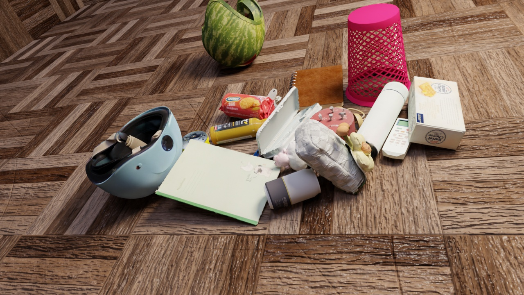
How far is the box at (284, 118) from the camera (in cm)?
98.2
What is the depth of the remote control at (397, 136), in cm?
88.2
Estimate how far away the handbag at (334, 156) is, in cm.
79.9
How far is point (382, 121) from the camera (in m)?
0.883
